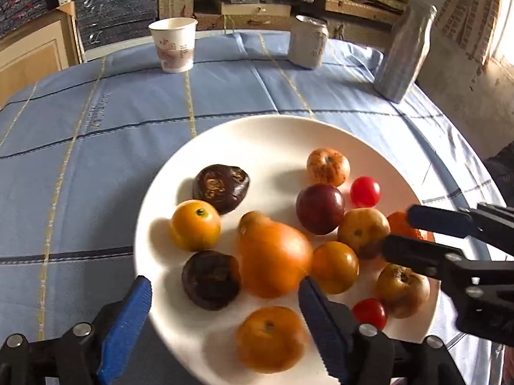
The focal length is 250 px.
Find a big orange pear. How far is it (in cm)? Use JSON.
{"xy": [271, 260], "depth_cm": 14.8}
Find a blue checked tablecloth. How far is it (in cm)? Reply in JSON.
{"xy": [65, 160], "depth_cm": 25.2}
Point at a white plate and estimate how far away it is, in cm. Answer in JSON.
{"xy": [228, 140], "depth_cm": 22.5}
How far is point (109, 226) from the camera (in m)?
0.210
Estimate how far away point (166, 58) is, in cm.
32.5
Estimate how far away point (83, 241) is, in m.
0.201
